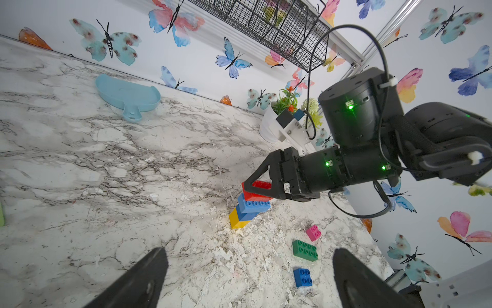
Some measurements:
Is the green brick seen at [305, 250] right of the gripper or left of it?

right

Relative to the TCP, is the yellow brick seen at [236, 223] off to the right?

No

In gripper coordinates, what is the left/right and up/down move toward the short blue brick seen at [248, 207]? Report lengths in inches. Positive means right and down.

[0.1, 5.0]

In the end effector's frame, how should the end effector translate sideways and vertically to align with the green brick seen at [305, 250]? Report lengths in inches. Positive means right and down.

[5.6, 11.9]

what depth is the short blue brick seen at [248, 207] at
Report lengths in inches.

12.2

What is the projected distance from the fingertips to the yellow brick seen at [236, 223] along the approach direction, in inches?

8.1

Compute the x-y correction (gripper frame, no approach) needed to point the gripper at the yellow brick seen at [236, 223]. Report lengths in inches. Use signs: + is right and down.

[-0.9, 7.8]

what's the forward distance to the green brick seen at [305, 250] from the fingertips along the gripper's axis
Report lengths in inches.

8.8

